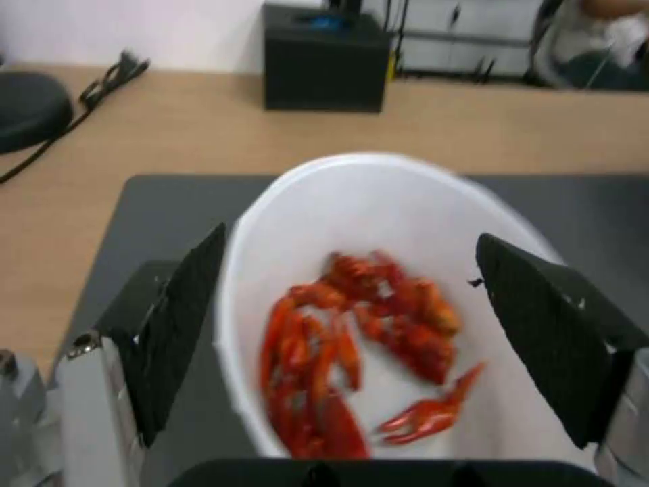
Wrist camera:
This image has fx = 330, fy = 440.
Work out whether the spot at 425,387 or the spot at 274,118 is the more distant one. The spot at 274,118
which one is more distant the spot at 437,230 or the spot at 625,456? The spot at 437,230
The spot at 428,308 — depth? 11.1 inches
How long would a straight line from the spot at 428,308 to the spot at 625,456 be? 8.4 inches
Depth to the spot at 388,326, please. 11.0 inches
